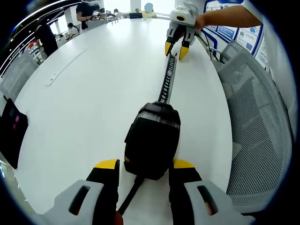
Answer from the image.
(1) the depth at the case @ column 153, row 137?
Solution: 6.9 cm.
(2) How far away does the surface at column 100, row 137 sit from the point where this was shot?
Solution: 16.2 cm.
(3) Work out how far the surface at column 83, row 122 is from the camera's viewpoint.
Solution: 17.2 cm.
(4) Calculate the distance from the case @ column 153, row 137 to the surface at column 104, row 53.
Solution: 39.5 cm.
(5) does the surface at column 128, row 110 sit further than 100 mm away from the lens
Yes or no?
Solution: Yes.
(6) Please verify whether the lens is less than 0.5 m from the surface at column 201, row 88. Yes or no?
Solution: Yes.
